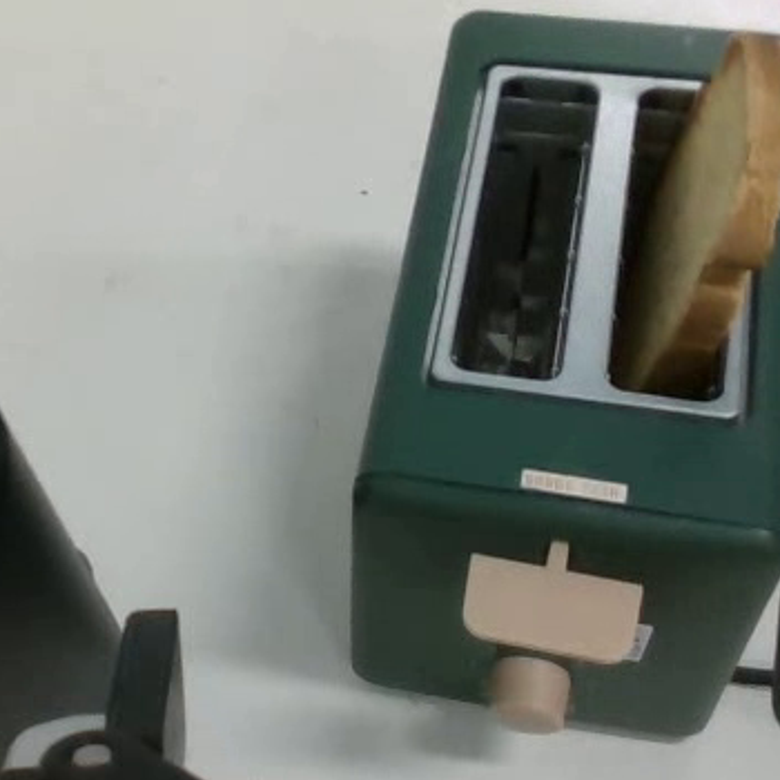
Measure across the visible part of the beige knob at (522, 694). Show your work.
Real span ≈ 2.6 cm
Endpoints: (491, 694), (569, 694)
Span in the image = 569 - 491 = 78 px
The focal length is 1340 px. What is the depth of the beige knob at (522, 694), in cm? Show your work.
Depth = focal length × real span / span in the image = 1340 × 2.6 / 78 = 44.7 cm
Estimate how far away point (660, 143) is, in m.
0.489
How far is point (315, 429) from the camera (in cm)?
60.4
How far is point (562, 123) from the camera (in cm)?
50.0
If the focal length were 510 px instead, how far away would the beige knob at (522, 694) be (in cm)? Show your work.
Depth = focal length × real span / span in the image = 510 × 2.6 / 78 = 17.0 cm
